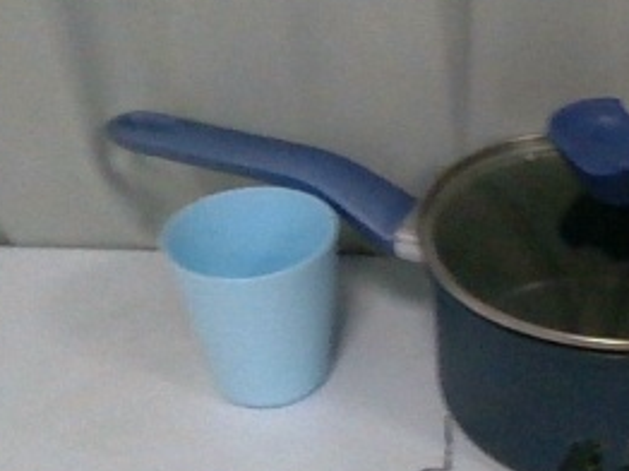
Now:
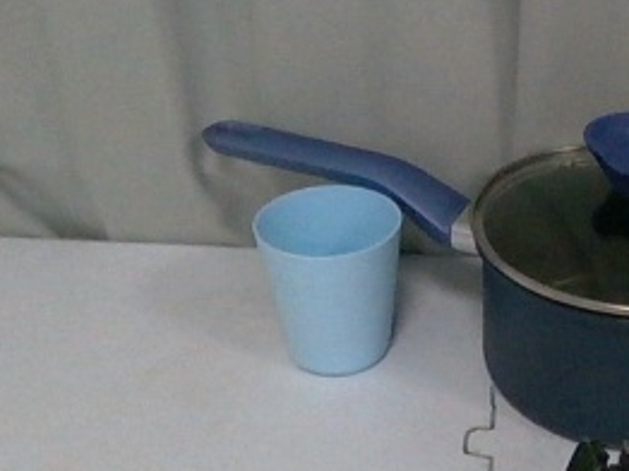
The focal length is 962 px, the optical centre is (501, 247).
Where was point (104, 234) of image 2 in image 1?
[5, 238]
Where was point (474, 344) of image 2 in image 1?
[427, 365]
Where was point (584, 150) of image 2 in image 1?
[549, 141]
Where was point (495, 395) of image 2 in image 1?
[451, 428]
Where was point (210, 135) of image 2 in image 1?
[115, 129]
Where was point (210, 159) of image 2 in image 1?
[118, 155]
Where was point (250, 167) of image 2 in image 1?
[165, 164]
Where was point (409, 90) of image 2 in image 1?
[345, 73]
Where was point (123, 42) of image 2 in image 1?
[4, 22]
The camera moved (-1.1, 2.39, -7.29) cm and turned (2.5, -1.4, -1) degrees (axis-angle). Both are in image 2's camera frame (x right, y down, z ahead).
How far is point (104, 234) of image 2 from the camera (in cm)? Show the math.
Same point in image 1: (5, 238)
Lens distortion: small
With the camera's turn undone = (5, 238) rotated by (-2.5, 1.4, 1) degrees = (34, 271)
Shift in x = 34 - 104 = -70 px
Pixels from centre = 34 - 501 = -467 px
Depth = (focal length * move right - pixels from centre * move ahead) / shift = (962 * (-1.1) - (-467) * (-7.29)) / (-70) = (-1058.2 - 3404.43) / (-70) = -4462.63 / (-70) = 63.8 cm
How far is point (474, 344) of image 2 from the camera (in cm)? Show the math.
Same point in image 1: (427, 365)
Lens distortion: small
With the camera's turn undone = (427, 365) rotated by (-2.5, 1.4, 1) degrees = (448, 407)
Shift in y = 407 - 344 = 63 px
Pixels from centre = 407 - 247 = 160 px
Depth = (focal length * move down - pixels from centre * move ahead) / shift = (962 * 2.39 - 160 * (-7.29)) / 63 = (2299.18 - (-1166.4)) / 63 = 3465.58 / 63 = 55.0 cm
